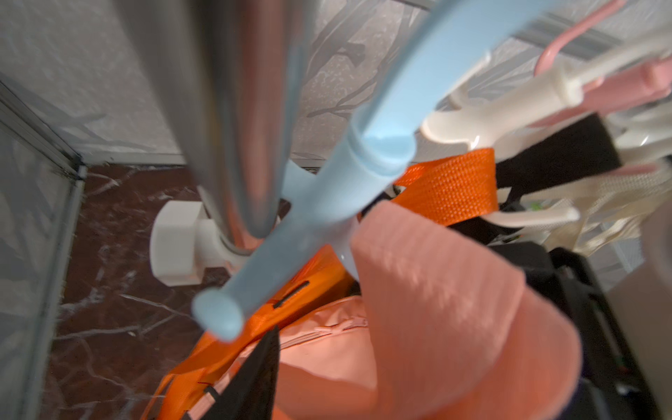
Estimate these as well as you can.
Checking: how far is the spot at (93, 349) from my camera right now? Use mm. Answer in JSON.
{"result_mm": 358}
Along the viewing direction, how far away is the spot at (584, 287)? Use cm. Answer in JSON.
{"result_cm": 12}
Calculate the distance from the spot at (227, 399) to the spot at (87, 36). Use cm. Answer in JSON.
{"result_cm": 44}
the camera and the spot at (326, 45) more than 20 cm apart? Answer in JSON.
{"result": true}
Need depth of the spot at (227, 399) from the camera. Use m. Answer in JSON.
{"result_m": 0.06}
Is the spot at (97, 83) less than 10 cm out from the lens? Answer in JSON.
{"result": false}
